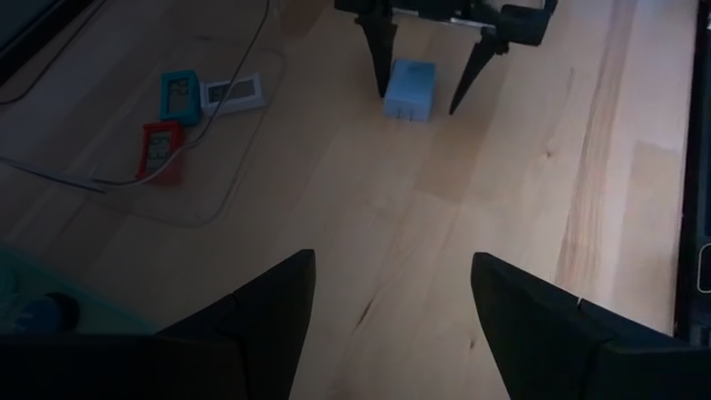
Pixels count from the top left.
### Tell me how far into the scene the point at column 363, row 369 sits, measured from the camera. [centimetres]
roughly 27.9 centimeters

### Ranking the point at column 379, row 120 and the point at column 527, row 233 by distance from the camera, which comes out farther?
the point at column 379, row 120

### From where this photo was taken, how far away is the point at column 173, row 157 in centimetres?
roughly 34.9 centimeters

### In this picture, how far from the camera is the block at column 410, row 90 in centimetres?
roughly 36.1 centimeters

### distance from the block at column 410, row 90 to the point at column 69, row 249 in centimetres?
roughly 35.4 centimeters

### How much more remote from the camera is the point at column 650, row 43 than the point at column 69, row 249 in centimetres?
roughly 9.3 centimeters

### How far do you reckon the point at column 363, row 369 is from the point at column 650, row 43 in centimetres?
roughly 48.4 centimeters

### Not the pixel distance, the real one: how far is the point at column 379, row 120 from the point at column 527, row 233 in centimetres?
roughly 18.2 centimeters

